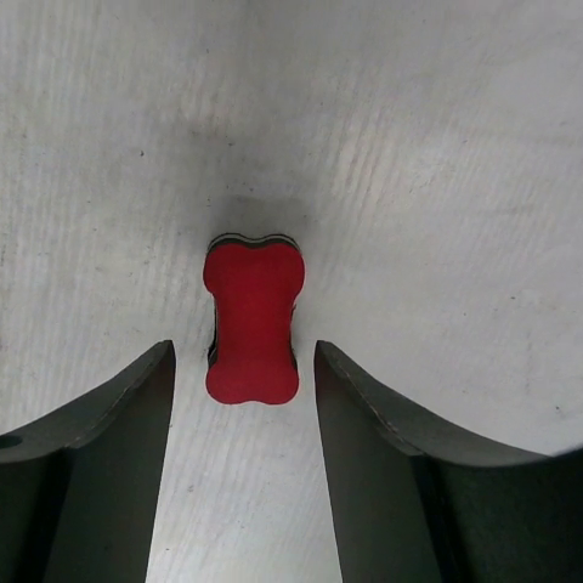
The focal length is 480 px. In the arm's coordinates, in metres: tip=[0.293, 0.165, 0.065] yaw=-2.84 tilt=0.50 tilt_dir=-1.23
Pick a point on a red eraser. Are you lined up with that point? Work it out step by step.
Red eraser: at (254, 276)
Spot straight below the gripper: (245, 313)
Offset right in the picture ≈ 0.004 m
Offset up in the picture ≈ 0.015 m
Picture right, in the arm's axes = (cos(yaw), sin(yaw)) = (cos(-2.84), sin(-2.84)) = (-0.955, -0.297)
Picture up, in the arm's axes = (-sin(yaw), cos(yaw)) = (0.297, -0.955)
Move = offset right × picture right + offset up × picture up = 0.004 × (-0.955, -0.297) + 0.015 × (0.297, -0.955) = (0.001, -0.016) m
New position = tip + move = (0.293, 0.165) + (0.001, -0.016) = (0.294, 0.149) m
Distance to move = √(0.001² + (-0.016)²) = 0.016 m
Lined up (within 0.02 m)? 0.016 < 0.02, so yes
